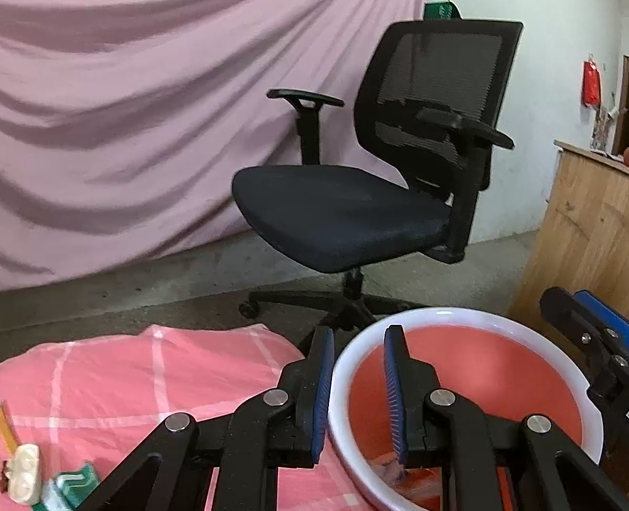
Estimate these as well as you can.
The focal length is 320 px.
From the point at (316,279), how far is the point at (331,313)? Measure in inches. Digits only.
17.2
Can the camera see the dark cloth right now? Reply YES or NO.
NO.
Pick the nearer of the point at (574,151) and the pink checked cloth at pixel (117,383).
pink checked cloth at pixel (117,383)
Hey, which is nearer the camera, the pink sheet at pixel (117,110) or the point at (215,379)?
point at (215,379)
Depth-wise, which is further back, the point at (419,29) or the point at (557,13)?
point at (557,13)
